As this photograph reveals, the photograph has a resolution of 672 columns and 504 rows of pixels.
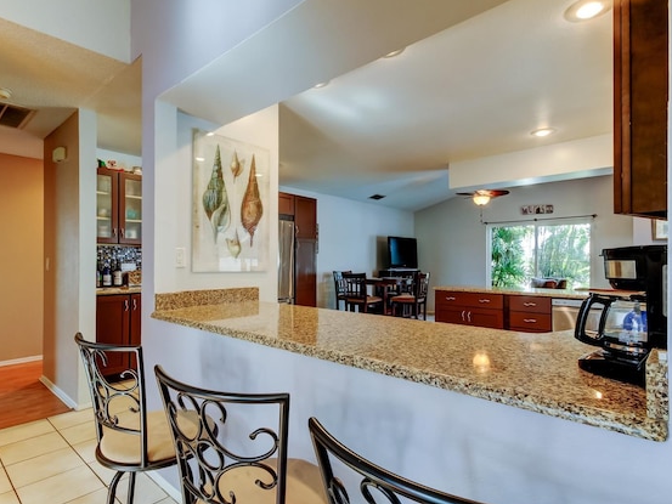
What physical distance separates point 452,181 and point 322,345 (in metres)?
4.26

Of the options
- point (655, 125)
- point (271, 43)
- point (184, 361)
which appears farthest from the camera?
point (184, 361)

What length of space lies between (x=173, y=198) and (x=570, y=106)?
3.18 meters

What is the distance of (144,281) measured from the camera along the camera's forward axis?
2022 millimetres

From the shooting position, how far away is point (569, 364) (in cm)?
99

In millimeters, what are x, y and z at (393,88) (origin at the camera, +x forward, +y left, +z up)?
(2887, -434, 1260)

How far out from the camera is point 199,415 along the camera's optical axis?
0.92 m

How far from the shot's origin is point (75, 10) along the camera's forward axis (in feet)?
6.48

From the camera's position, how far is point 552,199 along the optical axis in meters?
7.12

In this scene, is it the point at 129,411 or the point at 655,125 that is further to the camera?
the point at 129,411

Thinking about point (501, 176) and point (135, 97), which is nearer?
point (135, 97)

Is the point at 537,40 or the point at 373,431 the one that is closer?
the point at 373,431

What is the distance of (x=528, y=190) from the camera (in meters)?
7.41

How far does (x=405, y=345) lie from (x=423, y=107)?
8.49 ft

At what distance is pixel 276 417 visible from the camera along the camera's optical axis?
1455 mm

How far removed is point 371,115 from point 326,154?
1.14 m

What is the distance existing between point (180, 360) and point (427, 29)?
1.79 m

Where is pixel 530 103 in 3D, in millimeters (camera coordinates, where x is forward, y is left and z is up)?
(3122, -1579, 1210)

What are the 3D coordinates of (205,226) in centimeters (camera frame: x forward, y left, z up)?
(219, 78, 15)

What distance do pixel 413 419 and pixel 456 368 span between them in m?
0.21

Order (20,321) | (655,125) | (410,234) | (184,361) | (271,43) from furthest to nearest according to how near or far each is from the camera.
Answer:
1. (410,234)
2. (20,321)
3. (184,361)
4. (271,43)
5. (655,125)

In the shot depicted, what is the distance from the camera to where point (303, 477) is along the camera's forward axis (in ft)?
3.51

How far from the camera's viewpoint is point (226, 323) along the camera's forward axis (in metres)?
1.60
